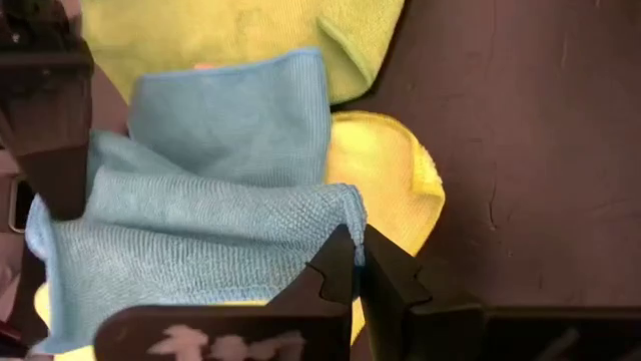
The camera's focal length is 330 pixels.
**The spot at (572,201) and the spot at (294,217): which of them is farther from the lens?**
The spot at (572,201).

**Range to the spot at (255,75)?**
19.7 cm.

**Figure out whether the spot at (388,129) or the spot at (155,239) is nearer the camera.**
The spot at (155,239).

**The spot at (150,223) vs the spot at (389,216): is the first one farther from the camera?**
No.

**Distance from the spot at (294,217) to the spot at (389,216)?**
7.3 cm.

